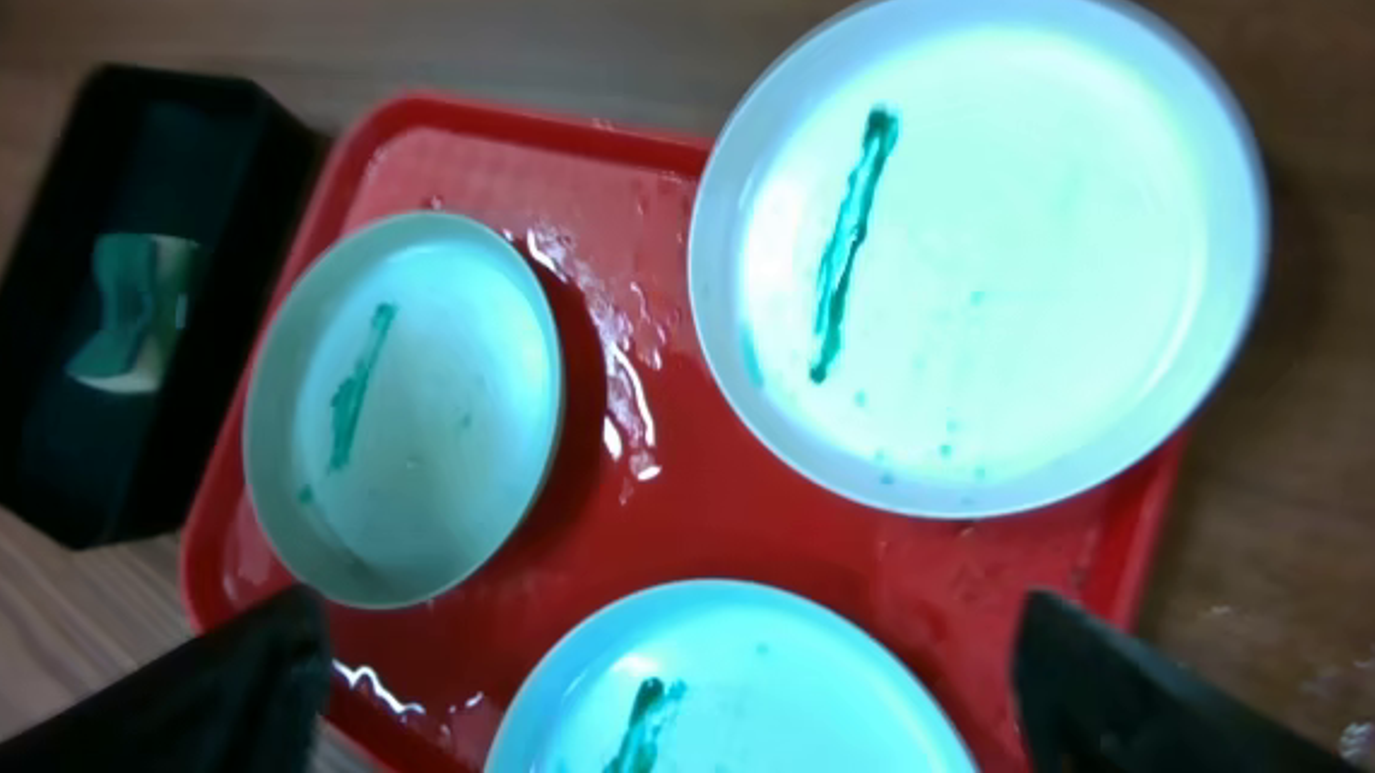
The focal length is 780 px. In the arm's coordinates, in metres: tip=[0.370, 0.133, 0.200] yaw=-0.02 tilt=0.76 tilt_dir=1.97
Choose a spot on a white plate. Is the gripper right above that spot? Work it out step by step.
White plate: pixel (990, 244)
Spot straight below the gripper: (873, 567)
Gap right in the picture ≈ 0.049 m
Gap up in the picture ≈ 0.113 m
Picture right, in the arm's axes = (cos(yaw), sin(yaw)) = (cos(-0.02), sin(-0.02)) = (1.000, -0.020)
Picture up, in the arm's axes = (-sin(yaw), cos(yaw)) = (0.020, 1.000)
Move = gap right × picture right + gap up × picture up = 0.049 × (1.000, -0.020) + 0.113 × (0.020, 1.000) = (0.051, 0.112) m
New position = tip + move = (0.370, 0.133) + (0.051, 0.112) = (0.421, 0.245) m
Distance to move = √(0.051² + 0.112²) = 0.123 m
Lined up (within 0.02 m)? 0.123 ≥ 0.02, so no
